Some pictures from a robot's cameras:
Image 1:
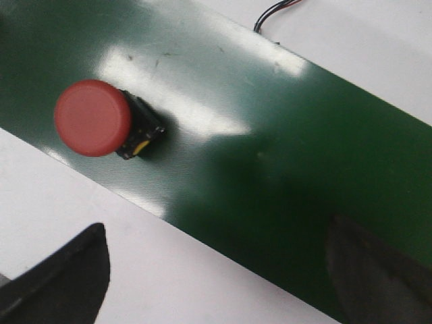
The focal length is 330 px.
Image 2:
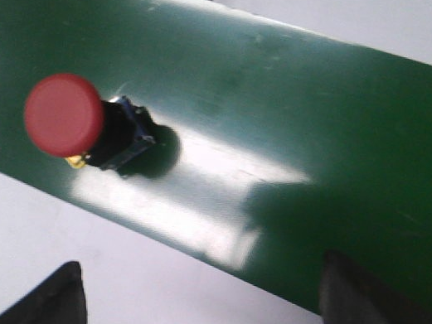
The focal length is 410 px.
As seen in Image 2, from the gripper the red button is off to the left.
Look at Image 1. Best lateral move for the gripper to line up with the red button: left.
